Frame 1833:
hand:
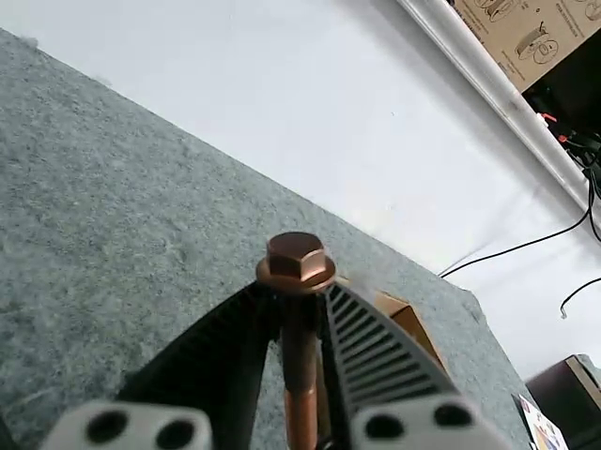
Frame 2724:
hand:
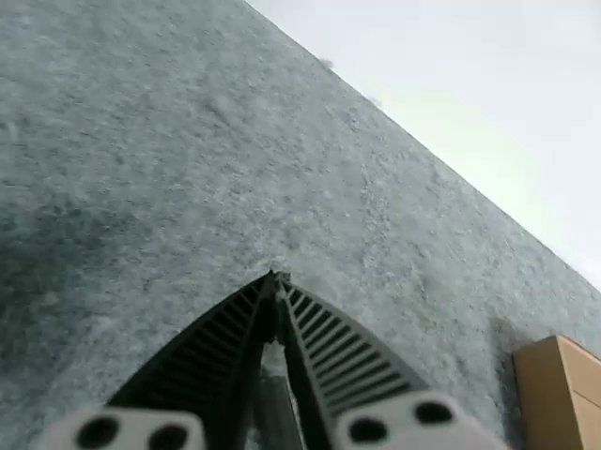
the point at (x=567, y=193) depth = 44.1 centimeters.
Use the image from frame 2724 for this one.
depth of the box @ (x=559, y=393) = 28.3 centimeters.
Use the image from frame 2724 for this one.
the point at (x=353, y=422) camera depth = 7.4 centimeters.
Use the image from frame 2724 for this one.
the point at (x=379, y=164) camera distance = 37.3 centimeters.
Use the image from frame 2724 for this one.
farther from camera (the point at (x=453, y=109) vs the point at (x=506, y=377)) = The point at (x=453, y=109).
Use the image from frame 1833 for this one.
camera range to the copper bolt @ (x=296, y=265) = 10.7 centimeters.
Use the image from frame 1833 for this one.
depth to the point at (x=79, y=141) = 32.0 centimeters.
